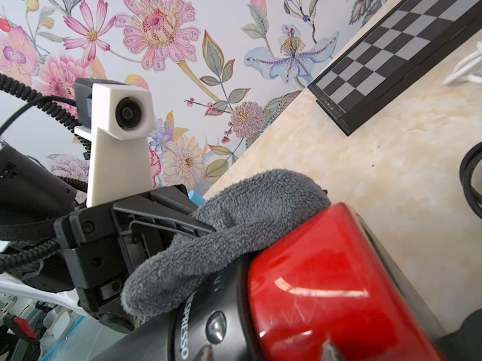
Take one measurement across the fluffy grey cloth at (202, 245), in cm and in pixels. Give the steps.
Physical size ≈ 11.2 cm
Edge pixels: (121, 299), (309, 177)
Size in the image = sqrt((309 - 121)^2 + (299 - 177)^2) = 224 px
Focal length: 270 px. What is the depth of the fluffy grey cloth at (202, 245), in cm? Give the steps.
Depth = focal length * physical size / size in the image = 270 * 11.2 / 224 = 13.5 cm
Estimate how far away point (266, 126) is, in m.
0.719
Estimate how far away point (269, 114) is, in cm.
70.6
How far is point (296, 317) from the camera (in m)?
0.107
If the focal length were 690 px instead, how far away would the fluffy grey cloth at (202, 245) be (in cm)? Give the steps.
Depth = focal length * physical size / size in the image = 690 * 11.2 / 224 = 34.5 cm
